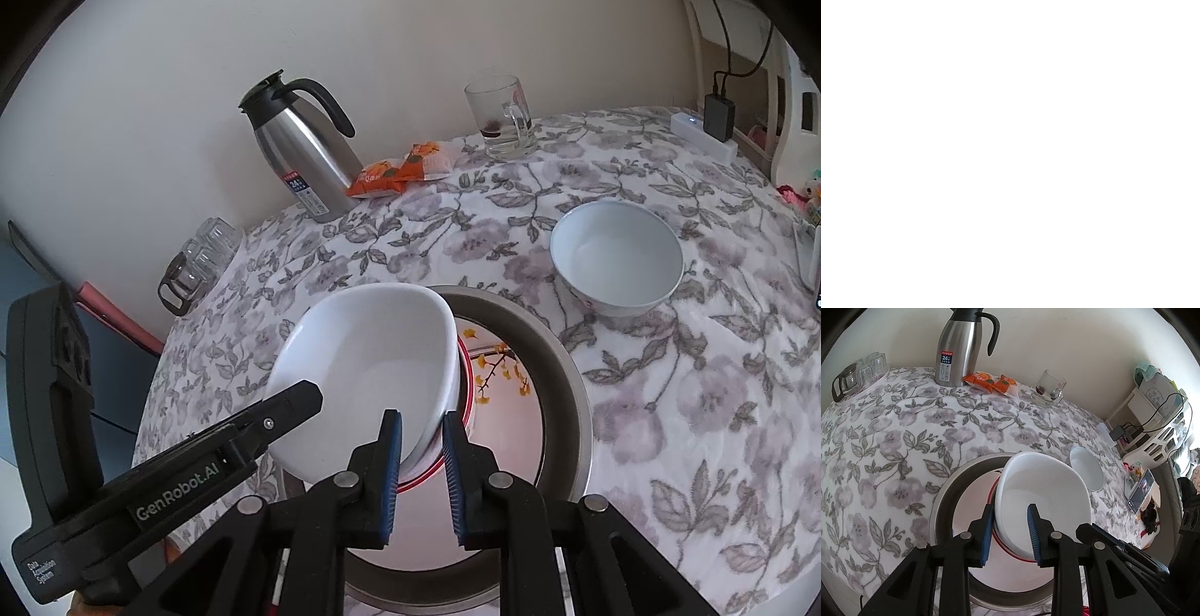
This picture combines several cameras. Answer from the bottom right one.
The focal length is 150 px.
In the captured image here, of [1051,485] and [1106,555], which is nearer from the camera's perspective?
[1106,555]

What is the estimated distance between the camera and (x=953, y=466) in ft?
0.827

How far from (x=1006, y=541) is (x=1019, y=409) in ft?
1.197

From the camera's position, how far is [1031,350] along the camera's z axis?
392mm

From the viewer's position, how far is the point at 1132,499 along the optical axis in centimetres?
35.8

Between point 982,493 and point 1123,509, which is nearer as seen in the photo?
point 982,493

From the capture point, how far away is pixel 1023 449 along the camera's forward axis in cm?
32.5

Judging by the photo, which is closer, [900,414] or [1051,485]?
[1051,485]

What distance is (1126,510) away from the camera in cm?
35.9

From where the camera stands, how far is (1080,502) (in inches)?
5.97

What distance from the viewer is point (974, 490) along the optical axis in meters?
0.184

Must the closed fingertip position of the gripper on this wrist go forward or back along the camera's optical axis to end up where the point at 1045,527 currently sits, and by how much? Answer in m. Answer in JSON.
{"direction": "back", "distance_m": 0.043}

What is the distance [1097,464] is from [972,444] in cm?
30.2

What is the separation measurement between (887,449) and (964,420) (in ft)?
0.608

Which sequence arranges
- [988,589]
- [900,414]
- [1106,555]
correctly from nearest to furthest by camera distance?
[1106,555] → [988,589] → [900,414]

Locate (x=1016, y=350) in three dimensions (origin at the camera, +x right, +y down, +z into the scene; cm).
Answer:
(2.5, -43.7, 39.2)

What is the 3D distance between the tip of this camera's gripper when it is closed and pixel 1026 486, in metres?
0.045

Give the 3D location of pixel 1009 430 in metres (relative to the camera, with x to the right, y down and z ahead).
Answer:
(0.001, -0.096, 0.340)

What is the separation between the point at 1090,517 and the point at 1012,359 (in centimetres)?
55.3

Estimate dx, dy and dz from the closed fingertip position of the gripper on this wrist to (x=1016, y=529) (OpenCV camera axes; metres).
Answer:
(0.008, 0.029, 0.018)

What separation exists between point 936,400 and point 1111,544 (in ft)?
1.420

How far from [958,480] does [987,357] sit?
0.488 meters

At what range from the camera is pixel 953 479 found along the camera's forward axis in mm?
179

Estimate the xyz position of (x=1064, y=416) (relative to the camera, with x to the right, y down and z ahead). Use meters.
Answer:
(0.191, -0.192, 0.462)

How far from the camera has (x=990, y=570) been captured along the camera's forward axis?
0.470 feet

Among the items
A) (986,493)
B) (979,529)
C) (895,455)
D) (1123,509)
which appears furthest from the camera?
(1123,509)

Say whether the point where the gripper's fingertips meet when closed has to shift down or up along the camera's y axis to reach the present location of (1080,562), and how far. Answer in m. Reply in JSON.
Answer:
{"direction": "down", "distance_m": 0.019}
